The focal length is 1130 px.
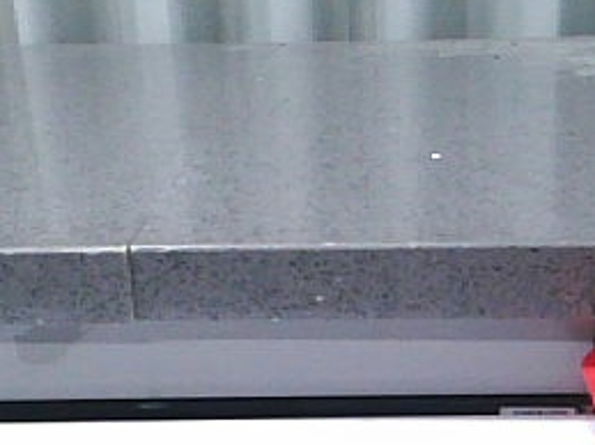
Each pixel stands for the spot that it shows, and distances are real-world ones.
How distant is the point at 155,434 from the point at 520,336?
187mm

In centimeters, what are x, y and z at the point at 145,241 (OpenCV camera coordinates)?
(-7.2, 1.0, 54.3)

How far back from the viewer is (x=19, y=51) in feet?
3.392

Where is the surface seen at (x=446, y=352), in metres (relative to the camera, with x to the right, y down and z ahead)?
(0.074, 0.064, 0.554)

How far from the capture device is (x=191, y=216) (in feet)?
1.882

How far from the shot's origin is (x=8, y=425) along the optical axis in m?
0.579

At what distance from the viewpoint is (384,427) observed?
55.3cm

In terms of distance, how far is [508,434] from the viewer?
53.8 centimetres

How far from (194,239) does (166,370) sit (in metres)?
0.075

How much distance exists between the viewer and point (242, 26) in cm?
103.3

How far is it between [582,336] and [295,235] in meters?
0.148

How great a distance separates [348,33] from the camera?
1035 mm

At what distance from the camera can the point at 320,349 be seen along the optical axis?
1.836ft

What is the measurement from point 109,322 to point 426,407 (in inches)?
6.43

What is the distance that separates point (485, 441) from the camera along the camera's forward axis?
1.755 ft

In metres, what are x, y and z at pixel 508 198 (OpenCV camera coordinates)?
(0.109, -0.012, 0.581)
